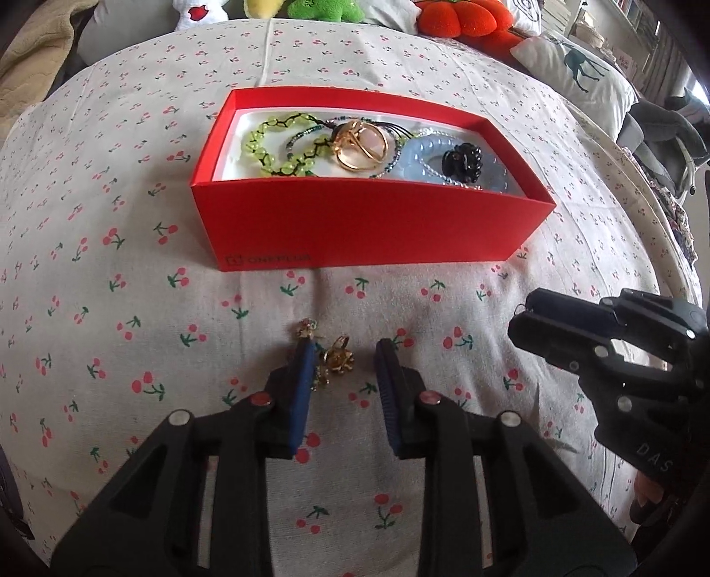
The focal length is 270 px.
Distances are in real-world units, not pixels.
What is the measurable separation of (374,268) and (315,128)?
0.281ft

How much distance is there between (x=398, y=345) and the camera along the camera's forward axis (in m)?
0.12

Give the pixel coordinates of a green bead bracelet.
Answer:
(275, 147)

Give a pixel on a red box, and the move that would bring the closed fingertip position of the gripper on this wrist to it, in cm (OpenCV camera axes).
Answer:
[355,222], offset (0.5, -5.8, -2.0)

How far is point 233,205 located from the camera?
92mm

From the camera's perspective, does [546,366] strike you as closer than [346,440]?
No

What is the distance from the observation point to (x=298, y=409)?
3.00 inches

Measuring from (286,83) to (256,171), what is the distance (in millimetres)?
169

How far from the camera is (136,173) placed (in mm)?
140

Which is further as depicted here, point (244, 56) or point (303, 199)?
point (244, 56)

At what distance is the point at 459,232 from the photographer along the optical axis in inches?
4.95

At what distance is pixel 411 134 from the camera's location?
14.2 cm

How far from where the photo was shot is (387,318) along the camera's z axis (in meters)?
0.13

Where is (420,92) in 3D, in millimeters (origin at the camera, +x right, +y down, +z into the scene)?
(92, -224, 261)

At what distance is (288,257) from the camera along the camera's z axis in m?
0.12

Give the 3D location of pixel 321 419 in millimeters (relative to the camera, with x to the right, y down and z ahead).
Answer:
(-9, 58, 102)

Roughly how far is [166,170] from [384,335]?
6.75 inches

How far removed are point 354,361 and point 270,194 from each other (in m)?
0.08

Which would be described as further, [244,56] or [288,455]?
[244,56]
